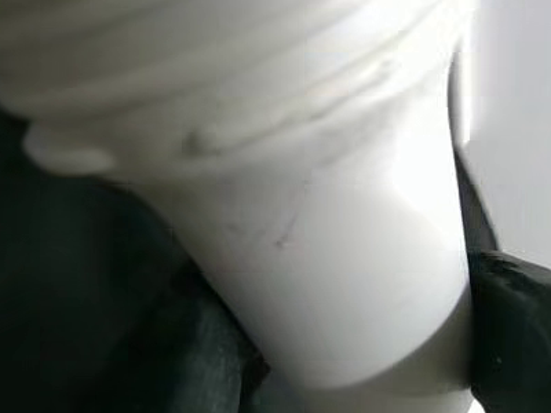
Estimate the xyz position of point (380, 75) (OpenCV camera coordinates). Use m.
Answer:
(0.010, -0.013, 0.054)

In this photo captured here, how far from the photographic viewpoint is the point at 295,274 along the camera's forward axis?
6.4 centimetres

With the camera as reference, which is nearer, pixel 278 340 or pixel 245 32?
pixel 245 32

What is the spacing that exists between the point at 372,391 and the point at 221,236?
34 millimetres

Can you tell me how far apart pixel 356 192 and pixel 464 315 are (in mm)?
30

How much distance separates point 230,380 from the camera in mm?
74

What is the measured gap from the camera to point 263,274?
65mm

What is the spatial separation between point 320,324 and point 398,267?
0.041 ft

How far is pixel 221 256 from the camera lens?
0.214ft

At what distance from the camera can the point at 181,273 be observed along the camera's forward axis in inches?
3.07

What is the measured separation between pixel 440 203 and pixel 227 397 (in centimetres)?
3.7

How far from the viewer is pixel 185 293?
0.074 m

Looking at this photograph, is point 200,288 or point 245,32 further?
point 200,288

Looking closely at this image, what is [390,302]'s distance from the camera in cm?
6.7

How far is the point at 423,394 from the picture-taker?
0.259 ft

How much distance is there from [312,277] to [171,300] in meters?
0.020

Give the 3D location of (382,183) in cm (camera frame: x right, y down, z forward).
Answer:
(1.2, -0.2, 6.0)

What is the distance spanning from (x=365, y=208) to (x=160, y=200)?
0.88 inches

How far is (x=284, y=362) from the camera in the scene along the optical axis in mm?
78

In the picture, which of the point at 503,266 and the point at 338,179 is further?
the point at 503,266

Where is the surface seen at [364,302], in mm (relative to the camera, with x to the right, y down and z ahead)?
(11, 12, 66)
